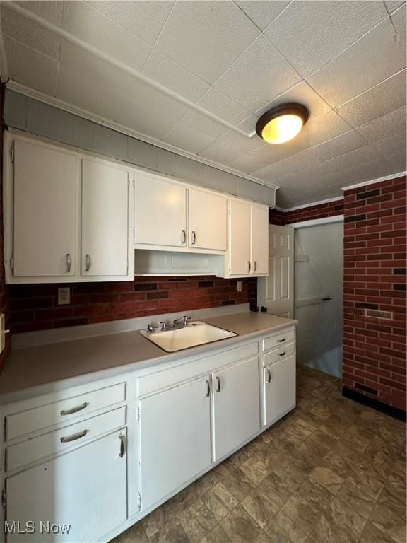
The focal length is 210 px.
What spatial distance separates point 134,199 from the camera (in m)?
1.49

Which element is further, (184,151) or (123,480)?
(184,151)

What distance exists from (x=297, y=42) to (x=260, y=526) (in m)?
2.46

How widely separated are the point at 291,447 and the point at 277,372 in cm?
57

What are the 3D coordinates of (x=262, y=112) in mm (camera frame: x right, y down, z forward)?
(362, -973, 1305)

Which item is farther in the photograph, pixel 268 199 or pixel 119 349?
pixel 268 199

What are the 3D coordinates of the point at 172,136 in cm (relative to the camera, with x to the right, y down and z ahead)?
(-22, -97, 154)

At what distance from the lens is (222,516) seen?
1.27 meters

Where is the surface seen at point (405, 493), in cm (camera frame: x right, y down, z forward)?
(133, 146, 140)

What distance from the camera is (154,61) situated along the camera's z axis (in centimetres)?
98

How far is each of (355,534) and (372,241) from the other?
2345 mm

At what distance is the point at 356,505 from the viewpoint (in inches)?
52.6

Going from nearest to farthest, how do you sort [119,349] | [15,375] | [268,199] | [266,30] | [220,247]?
[266,30], [15,375], [119,349], [220,247], [268,199]

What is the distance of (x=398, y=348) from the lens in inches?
83.7

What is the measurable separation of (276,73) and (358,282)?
7.41ft

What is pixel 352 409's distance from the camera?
2254 millimetres

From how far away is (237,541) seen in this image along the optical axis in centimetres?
116

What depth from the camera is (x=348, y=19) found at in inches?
32.3

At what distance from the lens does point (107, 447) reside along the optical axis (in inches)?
43.8

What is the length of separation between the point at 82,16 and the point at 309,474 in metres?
2.82

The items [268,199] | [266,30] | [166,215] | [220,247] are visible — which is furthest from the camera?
[268,199]

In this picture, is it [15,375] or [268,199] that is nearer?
[15,375]

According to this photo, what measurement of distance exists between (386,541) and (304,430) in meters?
0.79
